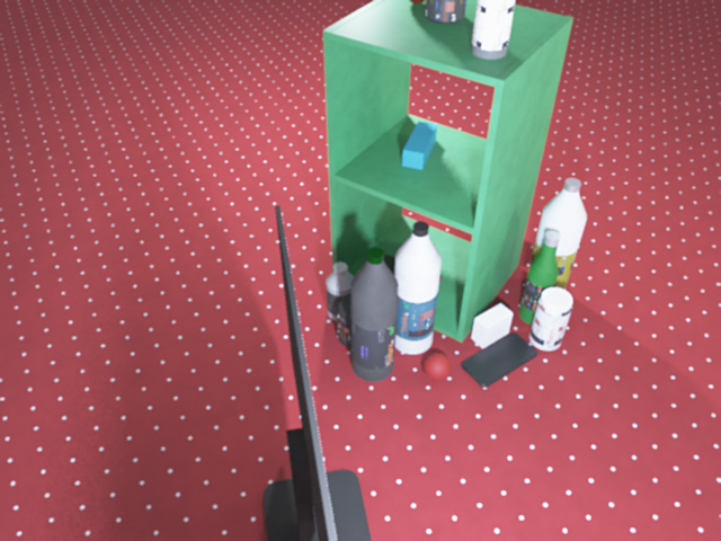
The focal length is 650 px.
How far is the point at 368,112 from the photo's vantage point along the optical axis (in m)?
1.348

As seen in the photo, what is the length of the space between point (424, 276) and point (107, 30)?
2.036 metres

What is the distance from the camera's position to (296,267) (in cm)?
157.5

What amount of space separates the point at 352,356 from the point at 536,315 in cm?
39.2

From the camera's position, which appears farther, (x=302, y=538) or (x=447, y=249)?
(x=447, y=249)

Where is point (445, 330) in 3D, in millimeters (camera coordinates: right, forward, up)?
(184, 1408, -131)

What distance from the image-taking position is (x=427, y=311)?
4.256ft

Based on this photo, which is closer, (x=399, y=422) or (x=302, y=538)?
(x=302, y=538)

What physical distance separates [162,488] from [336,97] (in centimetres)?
77.6

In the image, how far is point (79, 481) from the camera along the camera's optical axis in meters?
1.158

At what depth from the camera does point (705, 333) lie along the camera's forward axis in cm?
142.0

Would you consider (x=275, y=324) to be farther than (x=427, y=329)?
Yes

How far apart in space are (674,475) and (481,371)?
1.281 feet

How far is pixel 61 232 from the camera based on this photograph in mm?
1672

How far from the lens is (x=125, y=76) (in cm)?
231.8

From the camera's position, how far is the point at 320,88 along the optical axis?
2.251 m

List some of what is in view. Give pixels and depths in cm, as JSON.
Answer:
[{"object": "bottle", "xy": [337, 287], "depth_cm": 138.0}, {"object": "ball", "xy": [437, 366], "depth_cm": 128.6}, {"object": "phone", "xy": [498, 360], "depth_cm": 135.3}]

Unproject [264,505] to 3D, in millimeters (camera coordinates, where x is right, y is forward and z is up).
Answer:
(-166, 1117, -404)
